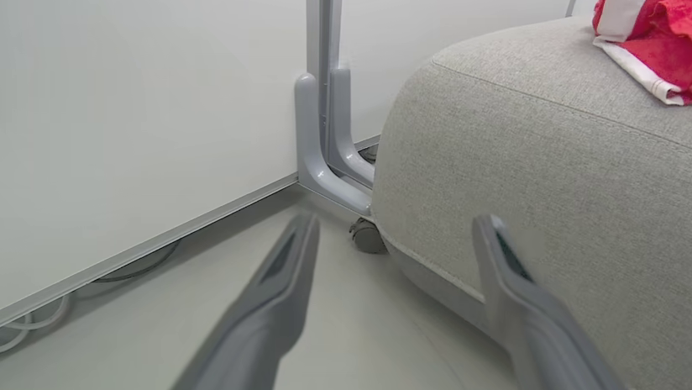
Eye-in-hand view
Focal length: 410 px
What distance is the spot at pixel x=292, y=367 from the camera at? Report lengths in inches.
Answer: About 19.5 inches from the camera.
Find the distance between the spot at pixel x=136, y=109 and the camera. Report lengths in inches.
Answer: It's roughly 18.8 inches from the lens.
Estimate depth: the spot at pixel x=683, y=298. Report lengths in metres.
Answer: It's about 0.269 metres away.
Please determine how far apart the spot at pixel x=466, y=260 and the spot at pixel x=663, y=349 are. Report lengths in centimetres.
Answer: Approximately 18.9 centimetres.
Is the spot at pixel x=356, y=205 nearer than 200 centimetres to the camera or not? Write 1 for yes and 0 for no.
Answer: 1
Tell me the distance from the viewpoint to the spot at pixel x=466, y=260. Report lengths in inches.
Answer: It's about 16.5 inches away.
